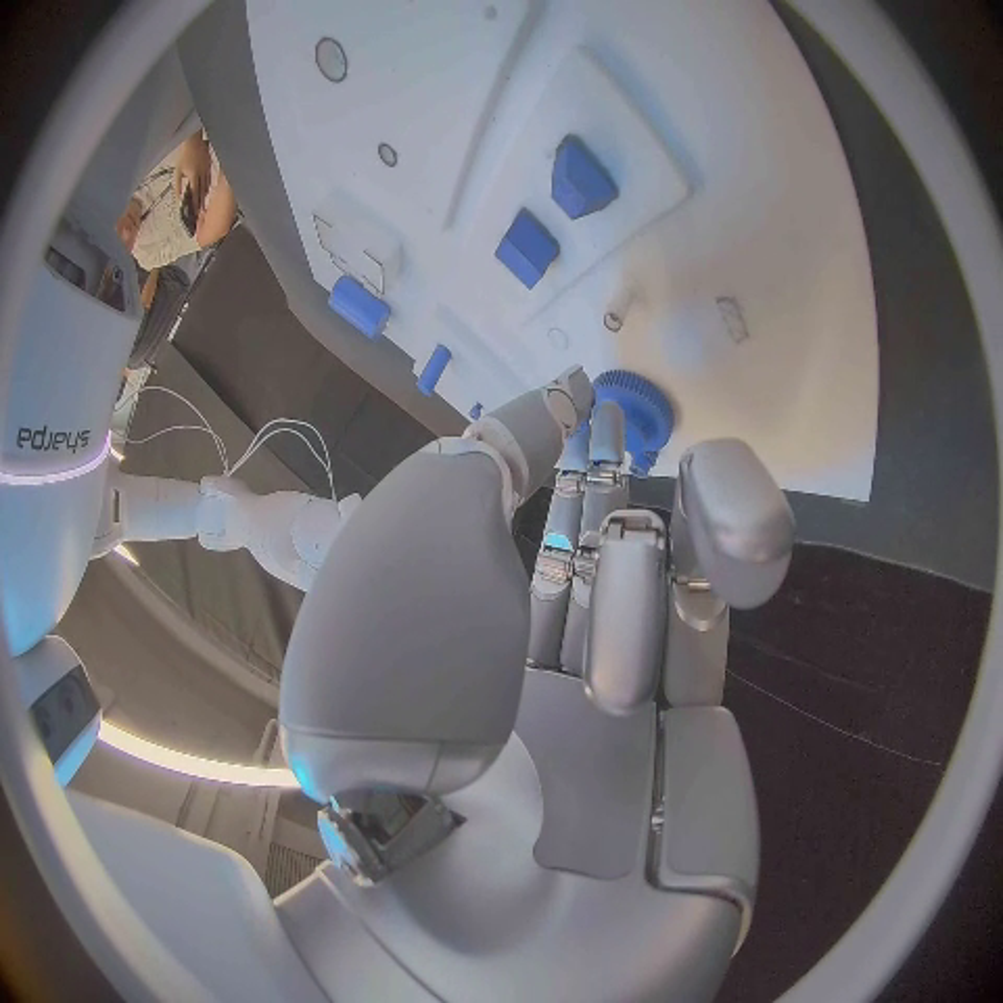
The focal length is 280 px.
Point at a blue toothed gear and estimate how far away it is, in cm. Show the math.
Location: (648, 416)
Edges: (617, 371), (657, 451)
Size in the image = sqrt((657 - 617)^2 + (451 - 371)^2) = 89 px
Actual size: about 5.2 cm
Distance from the camera = focal length * actual size / size in the image = 280 * 5.2 / 89 = 16.4 cm
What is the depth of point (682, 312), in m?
0.103
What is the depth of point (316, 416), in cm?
109.5
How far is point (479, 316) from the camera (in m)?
0.192
